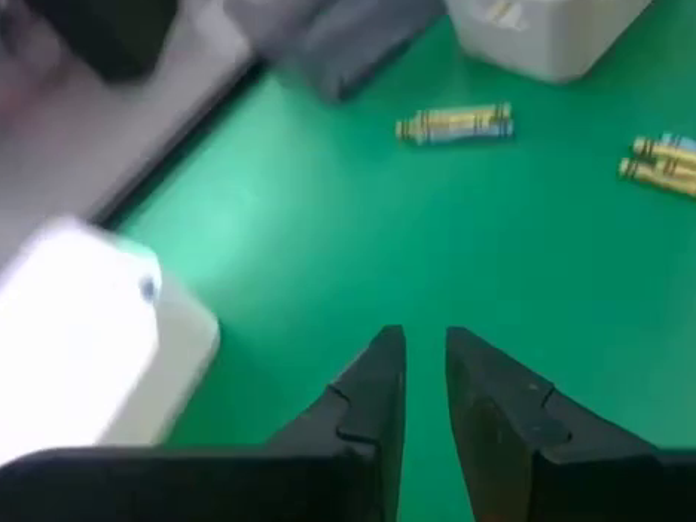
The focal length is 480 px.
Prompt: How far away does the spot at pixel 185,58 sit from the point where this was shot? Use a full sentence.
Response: From where the picture was taken, the spot at pixel 185,58 is about 2.282 m away.

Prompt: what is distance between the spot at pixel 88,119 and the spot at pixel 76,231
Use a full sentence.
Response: The spot at pixel 88,119 and the spot at pixel 76,231 sit about 2.256 m from each other.

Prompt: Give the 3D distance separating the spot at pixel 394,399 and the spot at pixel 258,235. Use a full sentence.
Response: The real-world distance between the spot at pixel 394,399 and the spot at pixel 258,235 is approximately 0.347 m.

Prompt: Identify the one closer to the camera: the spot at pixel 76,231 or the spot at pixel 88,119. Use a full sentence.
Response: For the spot at pixel 76,231 versus the spot at pixel 88,119, closer to the camera is the spot at pixel 76,231.

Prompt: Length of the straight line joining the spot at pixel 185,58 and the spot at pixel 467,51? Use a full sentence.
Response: The spot at pixel 467,51 lies at a distance from the spot at pixel 185,58 of about 2.181 m.

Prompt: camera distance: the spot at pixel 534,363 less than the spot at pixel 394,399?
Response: Nope.

